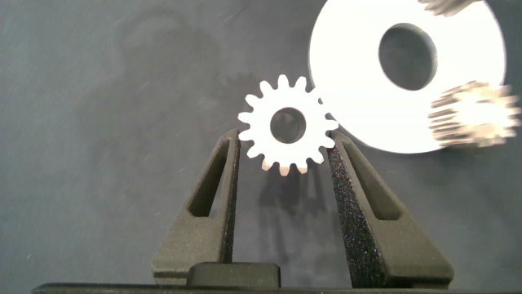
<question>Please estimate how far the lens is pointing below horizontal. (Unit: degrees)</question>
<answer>85 deg</answer>
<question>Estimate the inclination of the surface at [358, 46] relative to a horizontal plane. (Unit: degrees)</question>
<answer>3 deg</answer>
